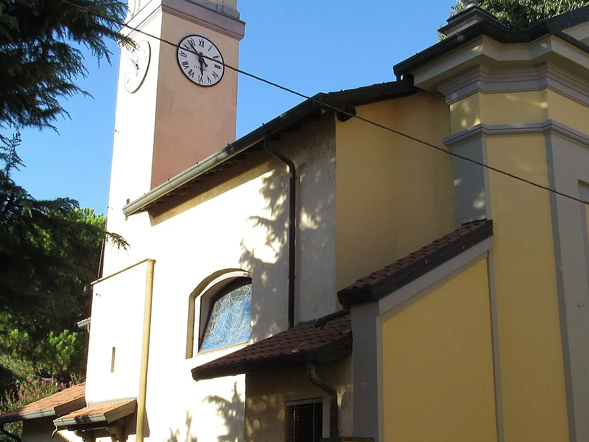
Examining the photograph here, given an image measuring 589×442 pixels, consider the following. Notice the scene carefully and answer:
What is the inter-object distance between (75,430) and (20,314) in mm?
9687

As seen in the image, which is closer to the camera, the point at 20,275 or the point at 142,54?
the point at 20,275

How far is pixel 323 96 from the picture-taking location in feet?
34.5

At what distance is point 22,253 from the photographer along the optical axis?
654 centimetres

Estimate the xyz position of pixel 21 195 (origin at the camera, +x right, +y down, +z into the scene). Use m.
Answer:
(-2.16, -0.20, 6.54)

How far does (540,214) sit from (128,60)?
10.9 meters

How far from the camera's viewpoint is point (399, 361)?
8.23m

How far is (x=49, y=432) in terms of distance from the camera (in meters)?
17.9

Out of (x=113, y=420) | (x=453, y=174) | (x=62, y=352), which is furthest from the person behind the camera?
(x=62, y=352)

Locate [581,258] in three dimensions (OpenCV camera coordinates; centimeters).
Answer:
(356, 47, 1020)

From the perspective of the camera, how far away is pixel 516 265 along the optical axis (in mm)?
9740

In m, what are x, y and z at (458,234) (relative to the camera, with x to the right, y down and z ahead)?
(1.88, 0.15, 9.47)

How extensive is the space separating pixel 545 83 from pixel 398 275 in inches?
152

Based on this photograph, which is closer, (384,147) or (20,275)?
(20,275)

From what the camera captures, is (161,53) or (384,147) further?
(161,53)

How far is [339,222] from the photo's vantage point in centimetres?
1053

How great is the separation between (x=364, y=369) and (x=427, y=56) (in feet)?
15.2

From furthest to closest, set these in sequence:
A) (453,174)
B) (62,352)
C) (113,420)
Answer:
(62,352), (113,420), (453,174)

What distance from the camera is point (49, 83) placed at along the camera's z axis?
7.16 metres

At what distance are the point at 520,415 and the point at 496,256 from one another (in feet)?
6.02

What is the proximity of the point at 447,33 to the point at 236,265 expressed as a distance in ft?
15.2

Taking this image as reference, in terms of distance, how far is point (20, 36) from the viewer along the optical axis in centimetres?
727

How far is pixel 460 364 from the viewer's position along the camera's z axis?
8.84 metres
